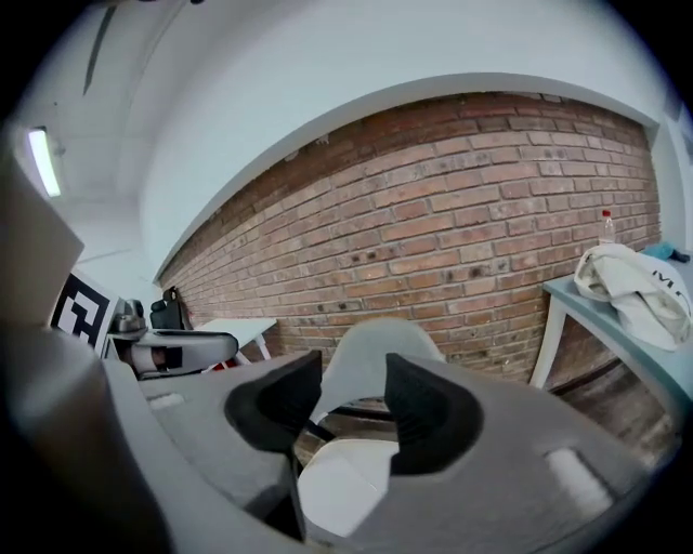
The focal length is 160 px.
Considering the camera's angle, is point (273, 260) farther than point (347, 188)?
Yes

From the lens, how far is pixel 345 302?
657mm

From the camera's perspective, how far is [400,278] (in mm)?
560

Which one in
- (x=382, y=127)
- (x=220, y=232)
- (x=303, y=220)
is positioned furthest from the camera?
(x=220, y=232)

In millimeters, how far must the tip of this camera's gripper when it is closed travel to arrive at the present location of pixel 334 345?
702

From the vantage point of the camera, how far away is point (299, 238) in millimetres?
655

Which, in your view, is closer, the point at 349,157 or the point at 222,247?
the point at 349,157

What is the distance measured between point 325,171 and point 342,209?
6.36 inches

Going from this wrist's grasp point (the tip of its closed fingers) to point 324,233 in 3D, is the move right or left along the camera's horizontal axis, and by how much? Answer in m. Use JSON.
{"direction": "left", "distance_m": 0.090}

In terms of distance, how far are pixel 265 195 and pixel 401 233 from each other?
0.611 metres

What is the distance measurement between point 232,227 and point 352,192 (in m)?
0.714

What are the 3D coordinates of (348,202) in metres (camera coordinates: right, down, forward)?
(-0.005, -0.249, 0.552)

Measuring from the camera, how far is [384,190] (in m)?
0.500

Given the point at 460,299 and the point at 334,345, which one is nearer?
the point at 460,299

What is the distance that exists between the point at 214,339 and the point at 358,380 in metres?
0.466

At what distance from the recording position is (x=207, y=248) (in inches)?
36.77

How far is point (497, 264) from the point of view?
0.434m

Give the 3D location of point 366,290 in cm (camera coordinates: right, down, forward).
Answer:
(6.4, 6.6, 61.4)

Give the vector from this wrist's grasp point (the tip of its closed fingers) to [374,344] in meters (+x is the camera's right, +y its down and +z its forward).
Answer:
(0.079, 0.158, 0.351)

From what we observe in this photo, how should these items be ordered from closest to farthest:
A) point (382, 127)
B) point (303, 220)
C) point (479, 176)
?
point (479, 176) < point (382, 127) < point (303, 220)

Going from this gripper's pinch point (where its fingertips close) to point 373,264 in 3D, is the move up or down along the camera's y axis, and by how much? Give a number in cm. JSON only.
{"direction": "up", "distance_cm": 8.4}

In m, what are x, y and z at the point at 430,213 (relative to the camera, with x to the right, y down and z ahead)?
(0.257, -0.190, 0.474)

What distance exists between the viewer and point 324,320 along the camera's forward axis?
72.0 cm

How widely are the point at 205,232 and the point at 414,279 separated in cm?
131.4

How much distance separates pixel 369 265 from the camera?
1.920ft

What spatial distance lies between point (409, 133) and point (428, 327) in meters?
0.683

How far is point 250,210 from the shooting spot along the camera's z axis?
0.710 metres
